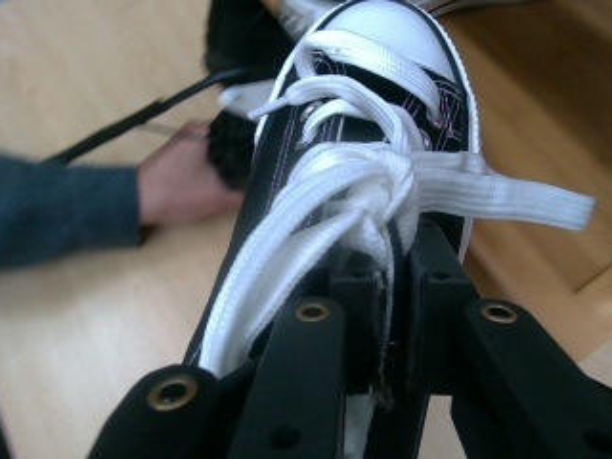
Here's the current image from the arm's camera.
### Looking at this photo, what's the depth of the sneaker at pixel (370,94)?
13.3cm

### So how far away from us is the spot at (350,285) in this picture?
8.0cm

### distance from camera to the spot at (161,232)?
40.1cm

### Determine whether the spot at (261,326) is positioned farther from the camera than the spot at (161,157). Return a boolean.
false

